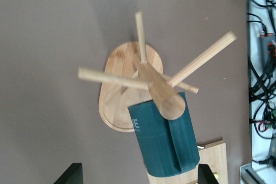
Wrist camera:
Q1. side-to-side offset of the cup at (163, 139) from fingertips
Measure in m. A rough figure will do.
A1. right: 0.02 m

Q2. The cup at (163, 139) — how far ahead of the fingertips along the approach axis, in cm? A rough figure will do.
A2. 6 cm

